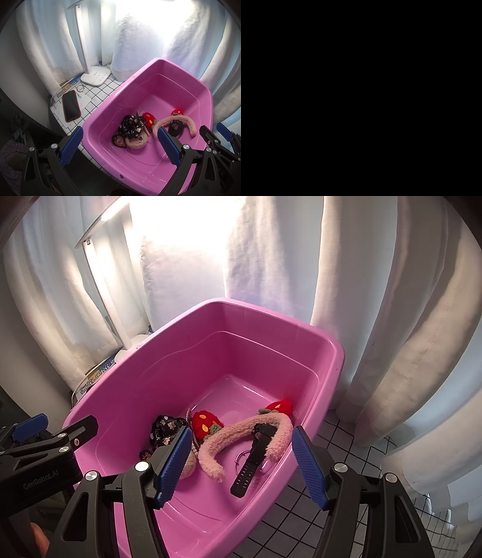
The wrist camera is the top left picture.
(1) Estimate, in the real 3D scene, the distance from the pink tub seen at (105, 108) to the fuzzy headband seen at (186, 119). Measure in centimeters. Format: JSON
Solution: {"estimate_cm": 27.5}
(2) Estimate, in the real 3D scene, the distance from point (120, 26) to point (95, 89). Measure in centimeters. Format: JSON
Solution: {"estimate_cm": 30.7}
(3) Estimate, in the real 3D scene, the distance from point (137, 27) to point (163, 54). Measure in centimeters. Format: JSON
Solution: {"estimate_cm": 13.6}
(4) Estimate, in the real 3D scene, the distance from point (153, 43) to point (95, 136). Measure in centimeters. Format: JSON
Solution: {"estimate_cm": 38.5}
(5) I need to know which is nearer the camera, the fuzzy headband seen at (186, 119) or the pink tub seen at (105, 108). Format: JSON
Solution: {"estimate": "pink tub"}
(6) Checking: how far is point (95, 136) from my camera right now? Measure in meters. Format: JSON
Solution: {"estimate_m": 0.182}
